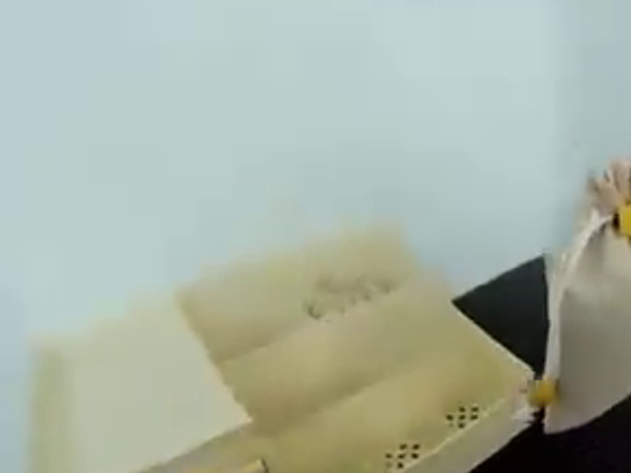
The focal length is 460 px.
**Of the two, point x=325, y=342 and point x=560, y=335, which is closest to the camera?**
Point x=560, y=335

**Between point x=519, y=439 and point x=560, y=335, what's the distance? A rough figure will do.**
9 inches

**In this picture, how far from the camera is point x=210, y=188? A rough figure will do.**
16 inches

